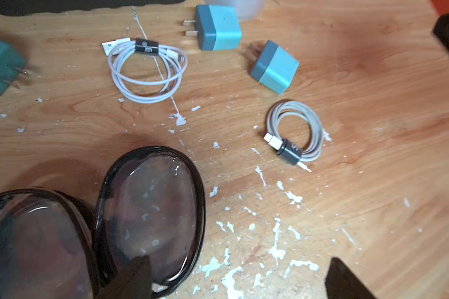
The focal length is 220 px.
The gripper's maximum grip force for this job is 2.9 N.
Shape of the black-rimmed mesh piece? Oval
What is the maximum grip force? The maximum grip force is 2.9 N.
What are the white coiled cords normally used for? They are normally used to charge or connect electronic devices.
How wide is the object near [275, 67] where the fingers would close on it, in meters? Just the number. 0.043
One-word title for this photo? Chargers
